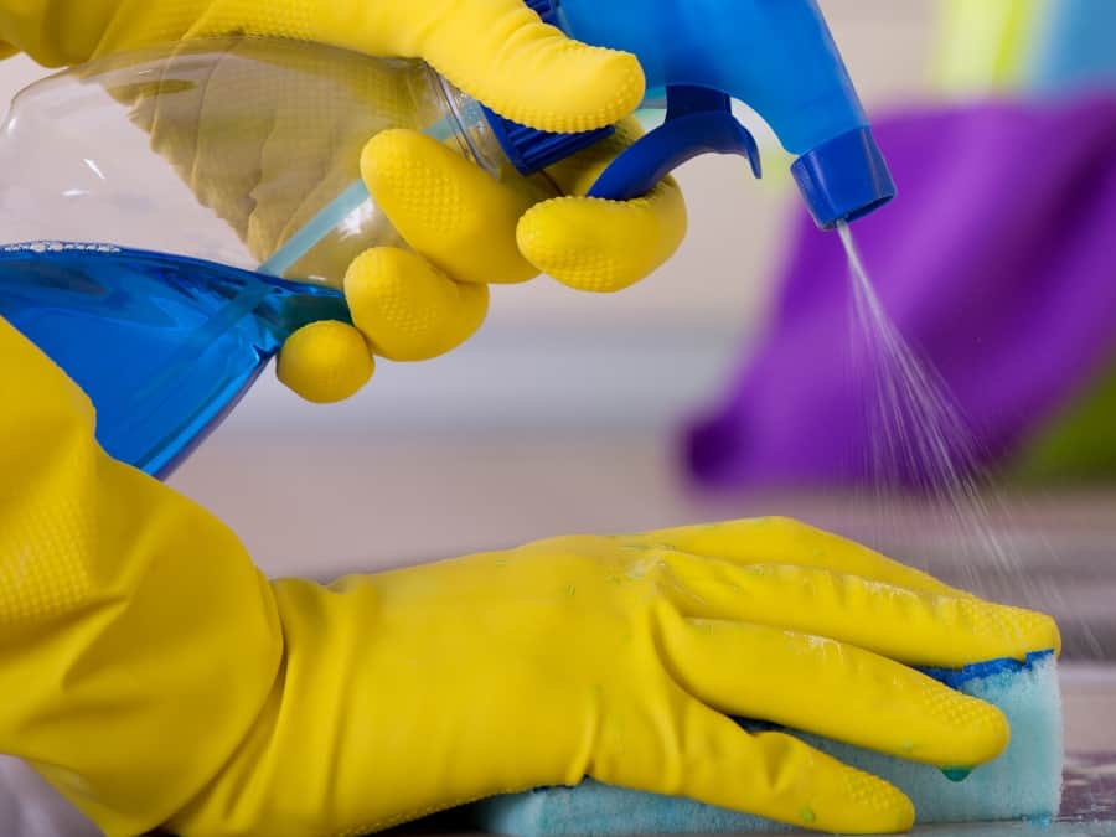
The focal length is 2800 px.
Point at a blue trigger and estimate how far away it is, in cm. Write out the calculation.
Pixel: (677, 143)
Endpoints: (589, 191), (732, 115)
Span in pixels = sqrt((732 - 589)^2 + (191 - 115)^2) = 162 px
True span ≈ 3.5 cm
Depth = focal length * true span / span in pixels = 2800 * 3.5 / 162 = 60.5 cm
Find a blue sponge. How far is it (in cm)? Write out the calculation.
Pixel: (923, 783)
Endpoints: (490, 831), (1062, 738)
Span in pixels = sqrt((1062 - 490)^2 + (831 - 738)^2) = 580 px
True span ≈ 11.8 cm
Depth = focal length * true span / span in pixels = 2800 * 11.8 / 580 = 57.0 cm
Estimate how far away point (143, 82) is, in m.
0.622
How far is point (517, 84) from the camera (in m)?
0.560
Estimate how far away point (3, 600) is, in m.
0.506
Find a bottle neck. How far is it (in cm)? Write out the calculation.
Pixel: (469, 125)
Endpoints: (432, 67), (499, 175)
Span in pixels = sqrt((499 - 432)^2 + (175 - 67)^2) = 127 px
True span ≈ 2.7 cm
Depth = focal length * true span / span in pixels = 2800 * 2.7 / 127 = 59.5 cm
